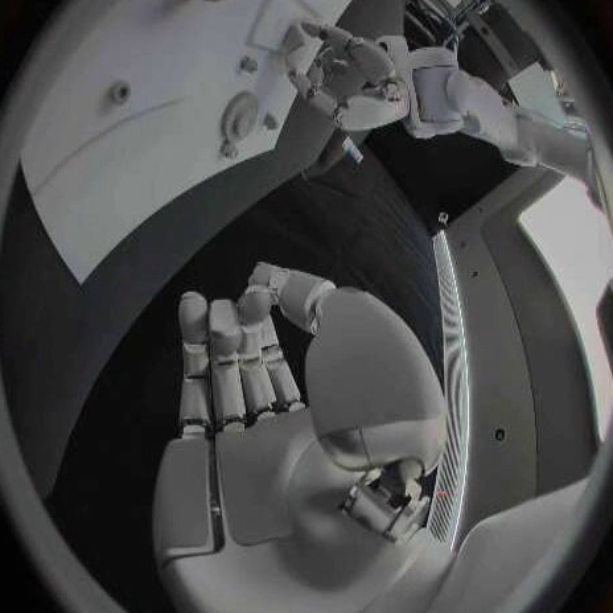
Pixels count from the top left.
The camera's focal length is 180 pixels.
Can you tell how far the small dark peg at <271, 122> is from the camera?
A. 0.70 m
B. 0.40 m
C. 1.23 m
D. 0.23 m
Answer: D. 0.23 m
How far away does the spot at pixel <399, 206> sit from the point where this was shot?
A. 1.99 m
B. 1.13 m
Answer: A. 1.99 m
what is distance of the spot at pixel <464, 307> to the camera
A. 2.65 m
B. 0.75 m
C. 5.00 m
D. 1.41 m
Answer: D. 1.41 m
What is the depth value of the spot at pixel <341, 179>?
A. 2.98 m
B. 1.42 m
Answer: B. 1.42 m
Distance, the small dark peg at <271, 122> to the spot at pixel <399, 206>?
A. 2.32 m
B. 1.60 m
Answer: A. 2.32 m
